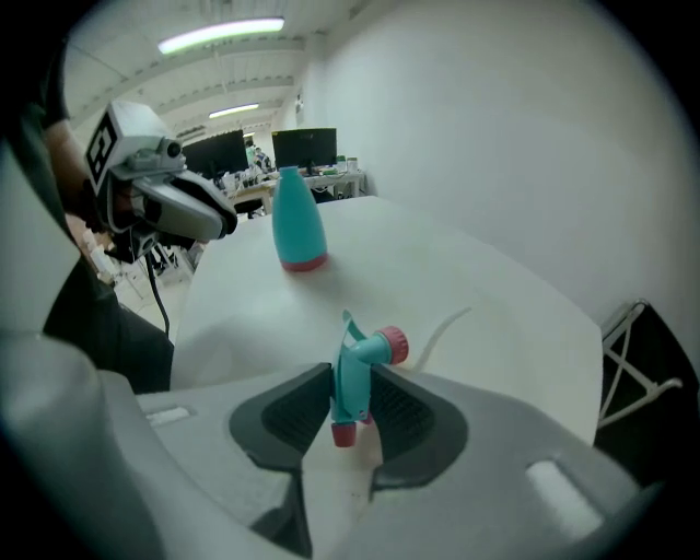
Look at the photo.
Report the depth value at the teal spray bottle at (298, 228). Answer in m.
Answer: Roughly 0.216 m.
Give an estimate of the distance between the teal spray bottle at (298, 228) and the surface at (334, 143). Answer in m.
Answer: Roughly 1.752 m.
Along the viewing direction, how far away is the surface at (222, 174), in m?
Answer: Roughly 1.110 m.
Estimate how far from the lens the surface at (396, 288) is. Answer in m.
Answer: Roughly 0.226 m.
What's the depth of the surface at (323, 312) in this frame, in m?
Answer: Roughly 0.196 m.
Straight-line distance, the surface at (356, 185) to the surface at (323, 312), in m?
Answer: Roughly 1.734 m.
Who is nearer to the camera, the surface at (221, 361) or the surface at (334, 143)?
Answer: The surface at (221, 361).
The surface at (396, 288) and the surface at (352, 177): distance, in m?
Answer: Roughly 1.674 m.
